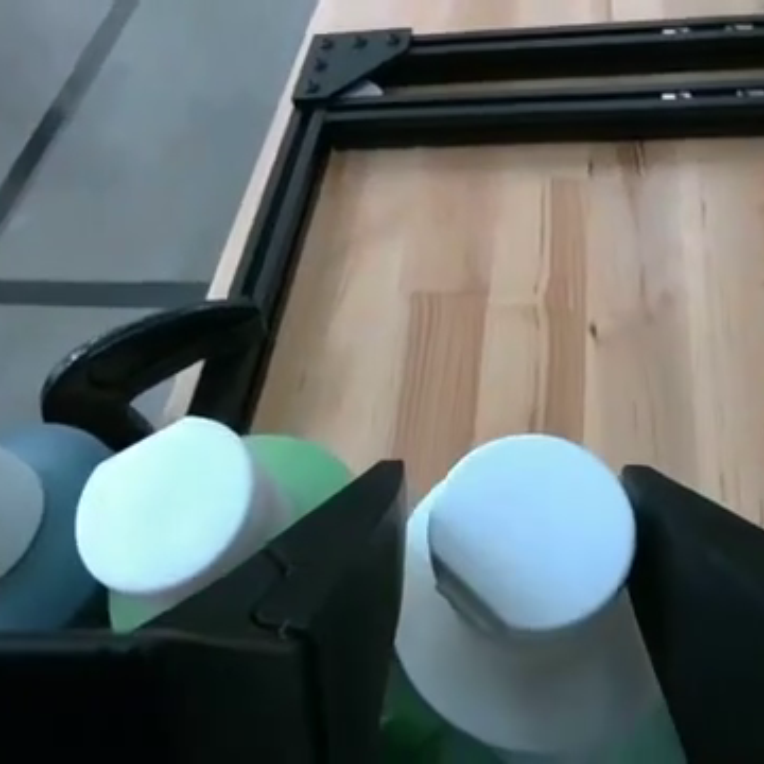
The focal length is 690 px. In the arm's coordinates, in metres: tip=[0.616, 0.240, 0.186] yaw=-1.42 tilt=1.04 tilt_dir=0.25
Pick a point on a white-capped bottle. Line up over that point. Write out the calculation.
White-capped bottle: pixel (523, 533)
Going straight down, the gripper lands at: (516, 509)
Gap right in the image ≈ 0.002 m
Gap up in the image ≈ -0.011 m
Image right, in the arm's axes = (cos(yaw), sin(yaw)) = (cos(-1.42), sin(-1.42)) = (0.150, -0.989)
Image up, in the arm's axes = (-sin(yaw), cos(yaw)) = (0.989, 0.150)
Move = gap right × image right + gap up × image up = 0.002 × (0.150, -0.989) + (-0.011) × (0.989, 0.150) = (-0.011, -0.004) m
New position = tip + move = (0.616, 0.240) + (-0.011, -0.004) = (0.605, 0.236) m
Distance to move = √((-0.011)² + (-0.004)²) = 0.012 m
Already lined up (within 0.02 m)? 0.012 < 0.02, so yes
